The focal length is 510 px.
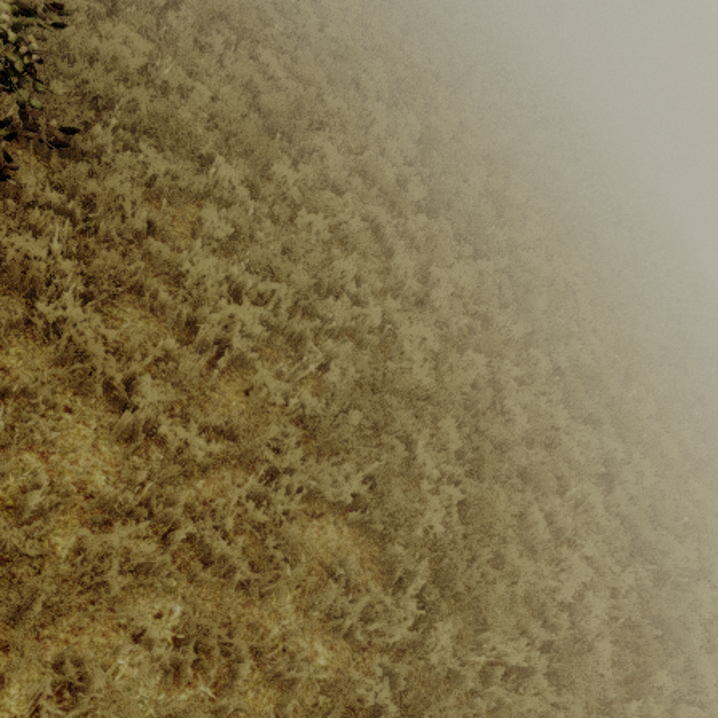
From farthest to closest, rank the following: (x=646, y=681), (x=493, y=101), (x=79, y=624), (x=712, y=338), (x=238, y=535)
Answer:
(x=712, y=338) → (x=493, y=101) → (x=646, y=681) → (x=238, y=535) → (x=79, y=624)

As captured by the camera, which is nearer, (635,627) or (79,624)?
(79,624)

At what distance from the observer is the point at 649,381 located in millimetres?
13078

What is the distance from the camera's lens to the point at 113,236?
17.7 ft

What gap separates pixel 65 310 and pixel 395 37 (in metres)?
15.4

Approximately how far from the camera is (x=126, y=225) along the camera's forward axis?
5.46 metres

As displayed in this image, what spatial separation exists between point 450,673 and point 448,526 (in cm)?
155

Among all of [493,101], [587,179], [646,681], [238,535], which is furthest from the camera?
[587,179]

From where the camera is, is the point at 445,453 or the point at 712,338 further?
the point at 712,338

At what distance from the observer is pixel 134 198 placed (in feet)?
18.3

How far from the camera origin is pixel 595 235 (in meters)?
18.0

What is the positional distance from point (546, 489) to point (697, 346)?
16.5 meters

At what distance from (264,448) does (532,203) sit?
536 inches

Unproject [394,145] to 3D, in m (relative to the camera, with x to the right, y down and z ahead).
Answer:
(0.76, -4.22, 10.51)

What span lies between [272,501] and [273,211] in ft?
14.7

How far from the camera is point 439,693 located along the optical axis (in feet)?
15.7

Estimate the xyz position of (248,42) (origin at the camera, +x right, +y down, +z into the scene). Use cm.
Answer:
(-187, -548, 957)

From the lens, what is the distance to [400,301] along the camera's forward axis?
7902mm

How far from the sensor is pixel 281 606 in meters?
4.42

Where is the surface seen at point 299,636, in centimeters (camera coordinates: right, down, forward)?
(-50, 241, 435)

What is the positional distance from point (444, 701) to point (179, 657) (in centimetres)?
213

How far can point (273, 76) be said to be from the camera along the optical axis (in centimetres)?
975

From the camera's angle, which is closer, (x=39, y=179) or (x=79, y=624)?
(x=79, y=624)
